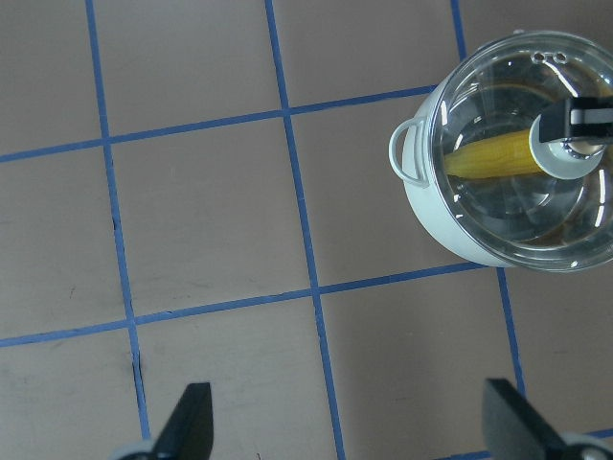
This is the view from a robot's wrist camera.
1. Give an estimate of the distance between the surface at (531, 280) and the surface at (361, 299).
22.0 cm
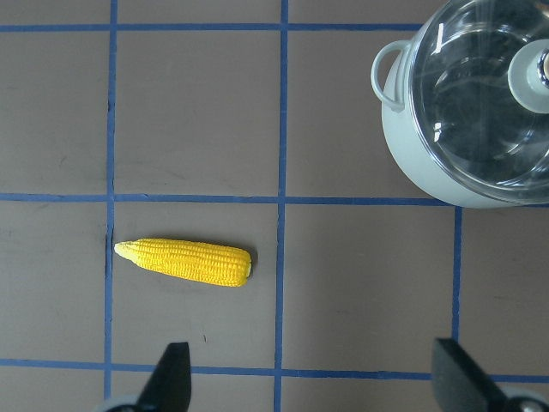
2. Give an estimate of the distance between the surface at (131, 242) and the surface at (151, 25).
30.1 cm
